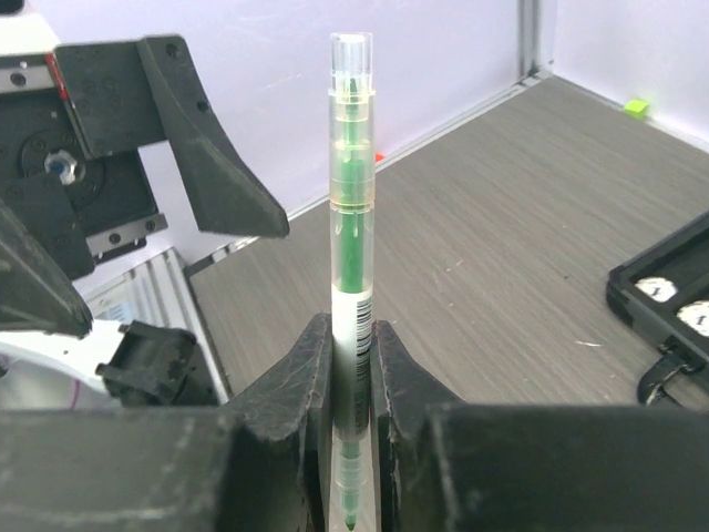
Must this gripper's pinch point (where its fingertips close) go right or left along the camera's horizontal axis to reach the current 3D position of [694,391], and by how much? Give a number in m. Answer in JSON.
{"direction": "right", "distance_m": 0.328}

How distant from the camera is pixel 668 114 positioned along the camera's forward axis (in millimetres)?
689

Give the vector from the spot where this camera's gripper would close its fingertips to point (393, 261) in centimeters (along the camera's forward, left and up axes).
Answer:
(51.3, -5.5, 2.7)

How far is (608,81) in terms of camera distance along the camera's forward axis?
2.486 feet

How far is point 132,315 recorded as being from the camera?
72.3 cm

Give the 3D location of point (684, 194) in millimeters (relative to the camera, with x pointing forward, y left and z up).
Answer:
(604, -424, 92)

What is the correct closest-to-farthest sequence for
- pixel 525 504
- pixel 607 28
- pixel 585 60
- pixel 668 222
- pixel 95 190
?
pixel 525 504, pixel 95 190, pixel 668 222, pixel 607 28, pixel 585 60

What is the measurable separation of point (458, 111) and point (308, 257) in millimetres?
426

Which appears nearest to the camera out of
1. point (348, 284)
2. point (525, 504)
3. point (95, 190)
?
point (525, 504)

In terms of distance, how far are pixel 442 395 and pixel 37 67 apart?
0.234 m

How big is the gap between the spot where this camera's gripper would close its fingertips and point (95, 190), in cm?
16.7

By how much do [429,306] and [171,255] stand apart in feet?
1.451

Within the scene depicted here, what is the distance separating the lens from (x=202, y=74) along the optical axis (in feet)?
2.149

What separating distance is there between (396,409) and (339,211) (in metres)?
0.045

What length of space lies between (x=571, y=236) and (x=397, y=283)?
231 millimetres

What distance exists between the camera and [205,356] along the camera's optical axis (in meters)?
0.629

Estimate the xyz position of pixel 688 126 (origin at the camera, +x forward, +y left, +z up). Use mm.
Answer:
(669, -475, 198)

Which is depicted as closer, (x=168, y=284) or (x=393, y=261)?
(x=393, y=261)

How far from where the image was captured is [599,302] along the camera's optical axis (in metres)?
0.541

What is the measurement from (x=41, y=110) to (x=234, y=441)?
24.2 centimetres

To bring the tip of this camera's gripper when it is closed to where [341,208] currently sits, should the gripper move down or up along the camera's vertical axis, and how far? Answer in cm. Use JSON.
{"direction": "up", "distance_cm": 3.2}

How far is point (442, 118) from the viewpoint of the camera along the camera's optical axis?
0.892 meters

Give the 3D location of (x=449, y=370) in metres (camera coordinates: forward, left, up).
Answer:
(0.537, -0.107, -0.118)

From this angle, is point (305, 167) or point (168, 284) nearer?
point (168, 284)

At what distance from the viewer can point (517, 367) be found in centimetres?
51.8

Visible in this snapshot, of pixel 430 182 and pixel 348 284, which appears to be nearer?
pixel 348 284

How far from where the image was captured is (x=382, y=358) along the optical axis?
0.350 feet
